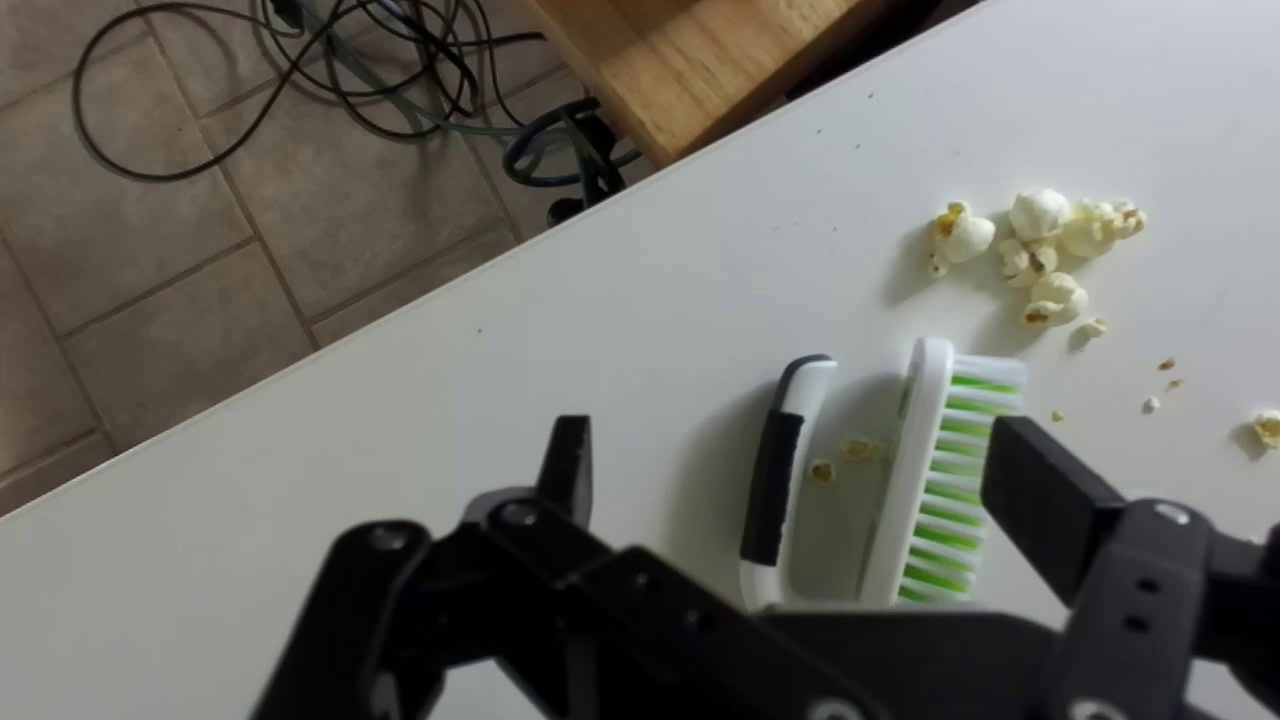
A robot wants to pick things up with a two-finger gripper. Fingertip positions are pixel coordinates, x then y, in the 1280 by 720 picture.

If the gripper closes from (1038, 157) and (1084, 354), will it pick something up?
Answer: Yes

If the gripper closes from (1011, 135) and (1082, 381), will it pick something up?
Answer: Yes

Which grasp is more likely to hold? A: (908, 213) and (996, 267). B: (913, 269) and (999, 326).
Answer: A

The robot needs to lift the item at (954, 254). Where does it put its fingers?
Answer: [[901, 209], [997, 278]]

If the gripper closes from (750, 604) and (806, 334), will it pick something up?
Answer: Yes

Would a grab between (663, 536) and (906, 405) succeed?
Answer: No

